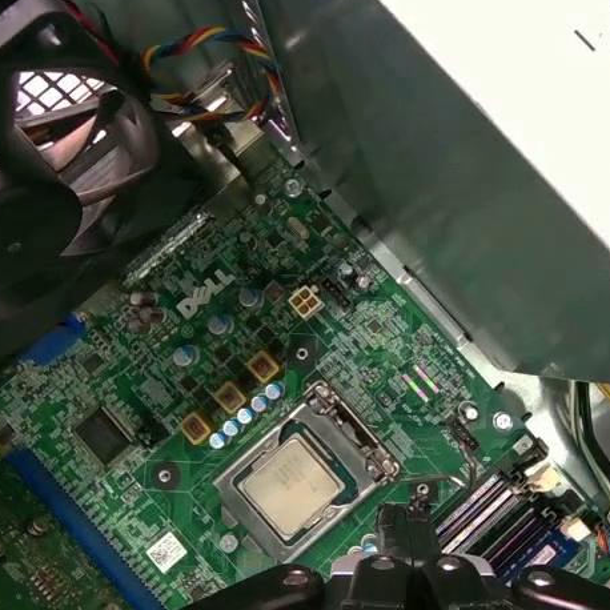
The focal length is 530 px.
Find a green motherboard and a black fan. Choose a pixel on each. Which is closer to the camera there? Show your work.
Green motherboard: at (260, 308), depth ≈ 22.2 cm
Black fan: at (52, 205), depth ≈ 12.4 cm
Depths: 12.4 < 22.2
Closer to the camera: black fan
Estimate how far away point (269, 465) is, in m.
0.21
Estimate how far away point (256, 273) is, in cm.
22.3
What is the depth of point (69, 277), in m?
0.17
